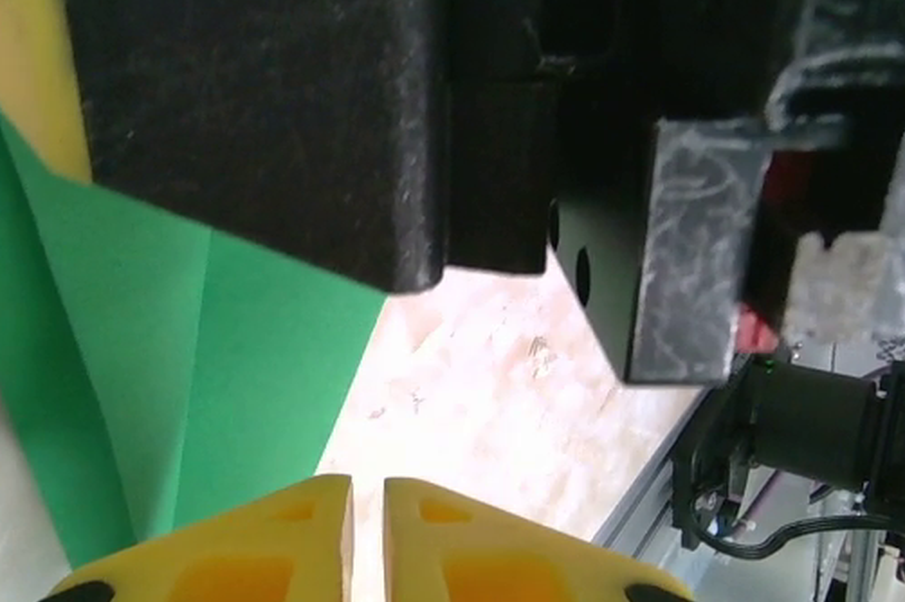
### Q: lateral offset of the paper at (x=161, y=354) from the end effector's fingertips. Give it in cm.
To line the gripper up with the paper at (x=161, y=354), it needs to move 3.6 cm to the left.

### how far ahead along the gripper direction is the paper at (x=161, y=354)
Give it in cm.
The along-axis distance from the fingertips to the paper at (x=161, y=354) works out to 3.1 cm.

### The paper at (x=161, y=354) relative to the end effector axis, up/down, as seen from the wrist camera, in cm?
Aligning the fingers with the paper at (x=161, y=354), as seen in the wrist camera, takes a vertical move of 0.3 cm up.

